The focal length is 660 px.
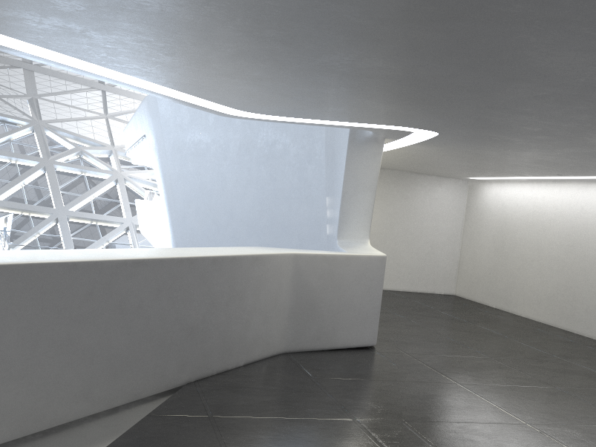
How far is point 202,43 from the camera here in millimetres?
5890

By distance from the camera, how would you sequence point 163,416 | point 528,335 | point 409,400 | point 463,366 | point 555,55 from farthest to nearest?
point 528,335 > point 463,366 > point 409,400 > point 163,416 > point 555,55

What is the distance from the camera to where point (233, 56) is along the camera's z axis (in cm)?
633

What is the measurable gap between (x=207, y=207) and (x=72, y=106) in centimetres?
3486

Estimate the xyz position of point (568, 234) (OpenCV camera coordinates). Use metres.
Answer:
(7.02, 0.28, 17.30)

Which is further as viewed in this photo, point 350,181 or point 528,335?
point 528,335

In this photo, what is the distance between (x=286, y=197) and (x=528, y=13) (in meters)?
13.2

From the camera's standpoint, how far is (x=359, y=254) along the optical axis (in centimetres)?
1169

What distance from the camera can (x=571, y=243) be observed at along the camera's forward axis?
675 inches

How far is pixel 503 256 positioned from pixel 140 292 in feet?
48.2

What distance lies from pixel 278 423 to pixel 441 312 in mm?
11024

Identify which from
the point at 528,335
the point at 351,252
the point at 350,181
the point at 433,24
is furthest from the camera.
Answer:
the point at 528,335

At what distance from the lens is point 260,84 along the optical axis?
7.61 metres

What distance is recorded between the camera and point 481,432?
791cm

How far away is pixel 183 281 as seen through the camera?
8180 millimetres

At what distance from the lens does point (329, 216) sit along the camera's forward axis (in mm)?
15873

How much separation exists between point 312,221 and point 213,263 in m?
8.23

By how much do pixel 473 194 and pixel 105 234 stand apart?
109 feet

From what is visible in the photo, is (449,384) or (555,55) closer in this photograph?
(555,55)

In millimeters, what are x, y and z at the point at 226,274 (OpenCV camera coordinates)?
(-992, 700, 9028)

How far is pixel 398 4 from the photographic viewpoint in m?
4.52

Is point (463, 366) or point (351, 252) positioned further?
point (351, 252)

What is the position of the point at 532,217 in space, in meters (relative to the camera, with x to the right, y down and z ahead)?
(6.60, -0.17, 18.75)
